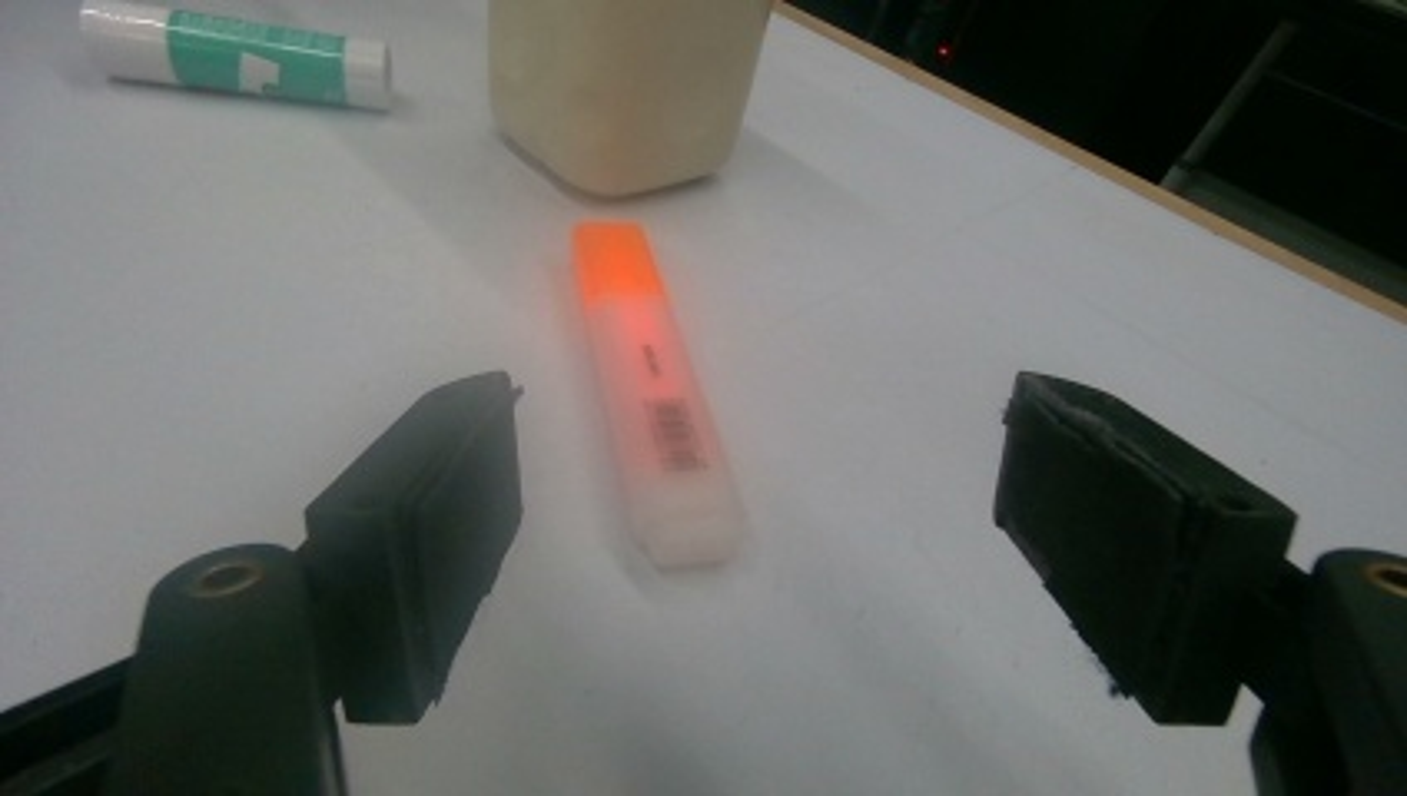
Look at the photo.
Judging by the image, how wide do you think the orange highlighter is? 0.9 inches wide.
